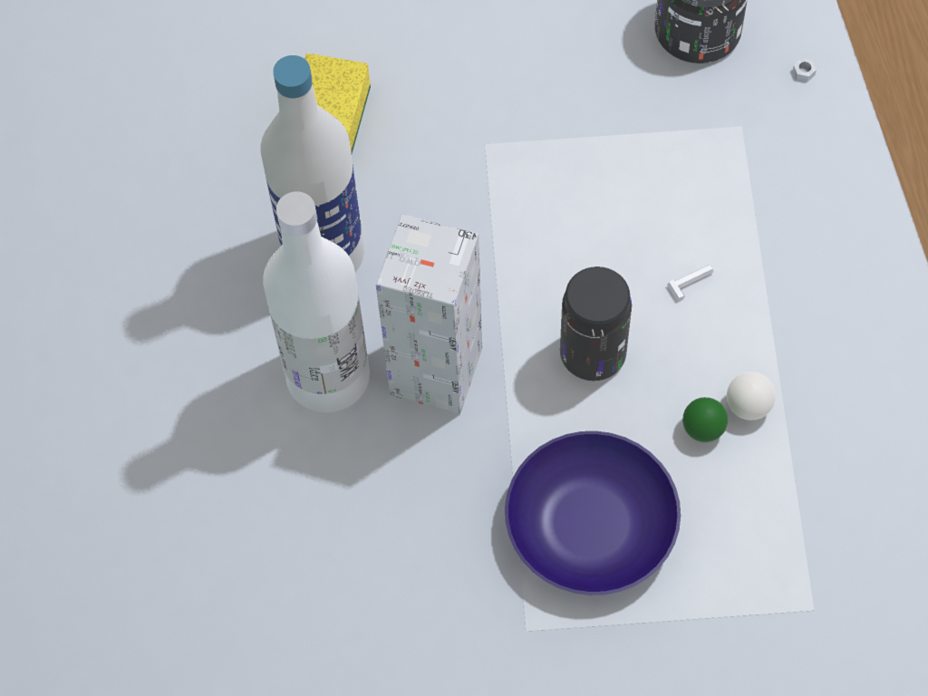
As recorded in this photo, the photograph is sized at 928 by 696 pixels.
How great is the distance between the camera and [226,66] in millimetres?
1992

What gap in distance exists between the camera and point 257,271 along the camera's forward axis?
189.3 cm

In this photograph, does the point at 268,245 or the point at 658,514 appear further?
the point at 268,245

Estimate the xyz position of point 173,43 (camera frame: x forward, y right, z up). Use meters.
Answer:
(2.005, -0.285, 0.299)

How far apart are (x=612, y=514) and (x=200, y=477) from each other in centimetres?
36.4

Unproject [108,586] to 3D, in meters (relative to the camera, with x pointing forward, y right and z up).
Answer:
(1.761, -0.307, -0.206)

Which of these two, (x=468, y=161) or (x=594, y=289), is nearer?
(x=594, y=289)

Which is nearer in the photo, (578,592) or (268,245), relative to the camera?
(578,592)

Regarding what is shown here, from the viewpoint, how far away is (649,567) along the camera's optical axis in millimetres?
1733

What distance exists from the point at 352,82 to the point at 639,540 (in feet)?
1.70

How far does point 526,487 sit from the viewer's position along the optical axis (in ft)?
5.82

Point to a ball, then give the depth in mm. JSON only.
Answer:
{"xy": [705, 420], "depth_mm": 1775}

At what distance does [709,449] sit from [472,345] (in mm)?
229

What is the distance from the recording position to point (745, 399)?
5.848 feet

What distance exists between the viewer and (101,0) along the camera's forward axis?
2030 millimetres

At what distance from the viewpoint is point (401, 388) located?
71.30 inches

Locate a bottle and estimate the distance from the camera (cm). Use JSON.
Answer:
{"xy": [315, 312], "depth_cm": 165.7}

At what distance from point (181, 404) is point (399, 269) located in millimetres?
299

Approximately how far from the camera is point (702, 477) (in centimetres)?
179.3
